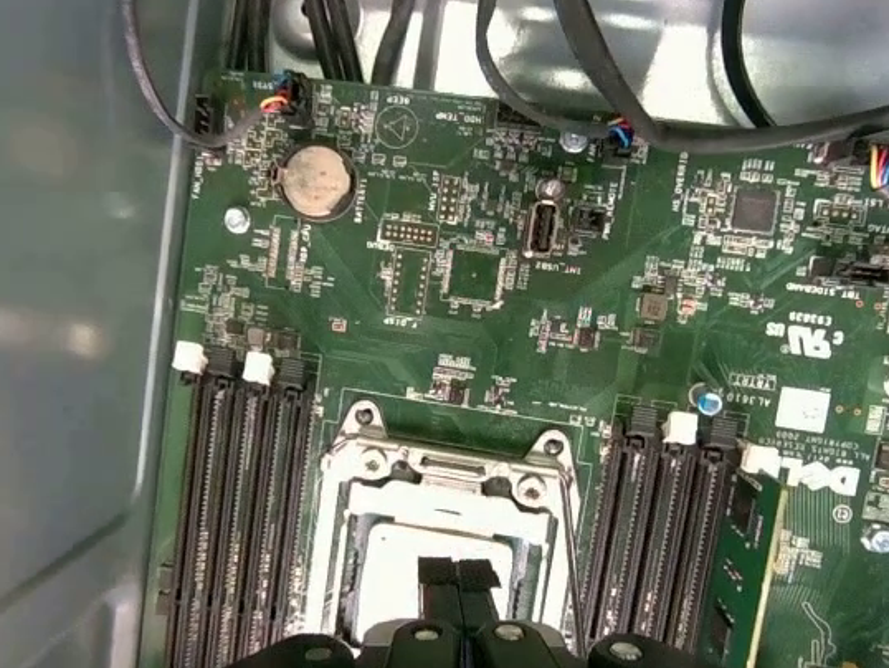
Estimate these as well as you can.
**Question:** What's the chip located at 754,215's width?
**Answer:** Close to 0.011 m.

